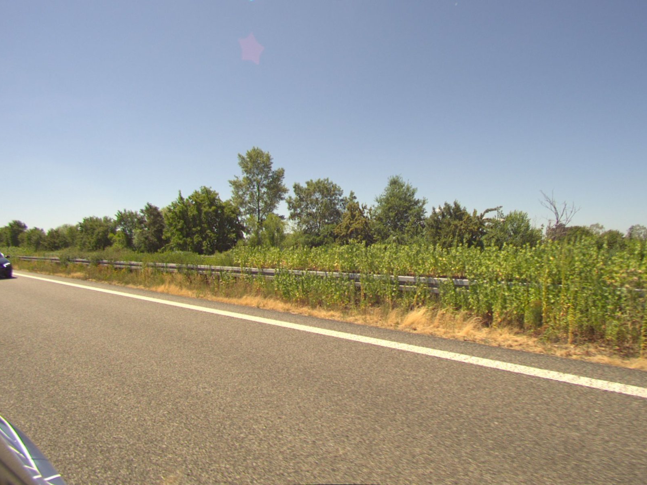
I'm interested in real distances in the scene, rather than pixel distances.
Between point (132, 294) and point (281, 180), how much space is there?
46563mm

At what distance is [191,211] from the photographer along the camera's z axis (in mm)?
58903

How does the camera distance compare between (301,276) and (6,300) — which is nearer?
(301,276)

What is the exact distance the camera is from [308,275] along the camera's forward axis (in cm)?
954

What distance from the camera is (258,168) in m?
57.4

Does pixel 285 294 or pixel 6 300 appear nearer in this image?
pixel 285 294

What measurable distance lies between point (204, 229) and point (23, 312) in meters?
48.8

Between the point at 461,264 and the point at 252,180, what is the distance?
5324 centimetres

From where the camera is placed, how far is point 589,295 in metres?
6.03

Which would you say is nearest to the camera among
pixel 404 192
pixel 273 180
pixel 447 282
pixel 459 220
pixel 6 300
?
pixel 447 282

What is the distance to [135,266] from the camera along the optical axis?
16.8 meters

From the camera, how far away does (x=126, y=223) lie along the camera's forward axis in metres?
74.2

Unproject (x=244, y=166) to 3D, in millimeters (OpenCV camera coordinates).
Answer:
(-11019, -10268, 56664)

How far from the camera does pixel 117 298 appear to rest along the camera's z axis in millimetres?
11752

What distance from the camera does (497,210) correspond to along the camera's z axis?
1215 inches

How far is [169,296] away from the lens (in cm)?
1217

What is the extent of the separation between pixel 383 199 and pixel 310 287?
29.7 m

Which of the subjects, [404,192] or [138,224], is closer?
[404,192]

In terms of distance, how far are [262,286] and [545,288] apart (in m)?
7.47

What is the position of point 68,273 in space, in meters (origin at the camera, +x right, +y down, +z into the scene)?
(-13.99, 1.68, 22.82)

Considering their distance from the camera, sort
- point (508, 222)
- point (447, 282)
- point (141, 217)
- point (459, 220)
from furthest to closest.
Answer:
1. point (141, 217)
2. point (459, 220)
3. point (508, 222)
4. point (447, 282)

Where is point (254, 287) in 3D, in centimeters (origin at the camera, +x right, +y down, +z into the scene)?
(-194, 123, 1156)

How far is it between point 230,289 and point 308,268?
98.9 inches
